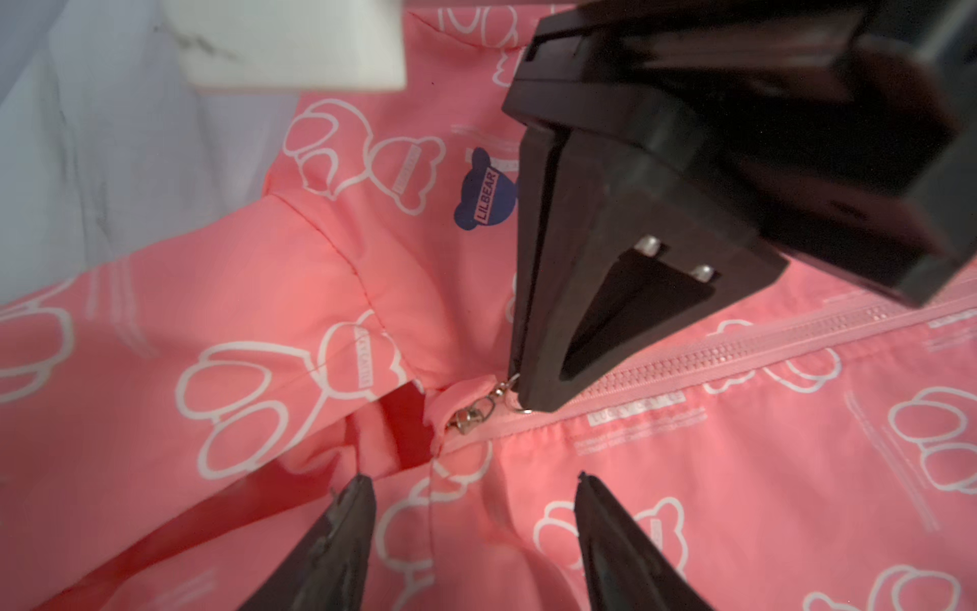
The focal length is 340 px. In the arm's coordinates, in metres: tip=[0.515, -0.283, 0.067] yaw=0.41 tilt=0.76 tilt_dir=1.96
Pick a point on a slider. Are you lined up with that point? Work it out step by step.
Slider: pixel (464, 419)
Spot straight below the gripper: (483, 475)
Offset right in the image ≈ -0.007 m
Offset up in the image ≈ 0.018 m
Image right, in the arm's axes = (cos(yaw), sin(yaw)) = (cos(0.41), sin(0.41)) = (0.917, 0.399)
Image up, in the arm's axes = (-sin(yaw), cos(yaw)) = (-0.399, 0.917)
Move = offset right × image right + offset up × image up = -0.007 × (0.917, 0.399) + 0.018 × (-0.399, 0.917) = (-0.014, 0.014) m
Target = tip + move = (0.515, -0.283) + (-0.014, 0.014) = (0.501, -0.269) m
Length of the move = √((-0.014)² + 0.014²) = 0.01980 m
Lined up (within 0.02 m)? 0.01980 < 0.02, so yes
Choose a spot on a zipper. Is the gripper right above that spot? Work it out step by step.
Zipper: pixel (740, 344)
Spot straight below the gripper: (483, 475)
Offset right in the image ≈ 0.108 m
Offset up in the image ≈ 0.045 m
Image right, in the arm's axes = (cos(yaw), sin(yaw)) = (cos(0.41), sin(0.41)) = (0.917, 0.399)
Image up, in the arm's axes = (-sin(yaw), cos(yaw)) = (-0.399, 0.917)
Move = offset right × image right + offset up × image up = 0.108 × (0.917, 0.399) + 0.045 × (-0.399, 0.917) = (0.081, 0.084) m
Target = tip + move = (0.515, -0.283) + (0.081, 0.084) = (0.596, -0.199) m
Length of the move = √(0.081² + 0.084²) = 0.117 m
Lined up (within 0.02 m)? 0.117 ≥ 0.02, so no
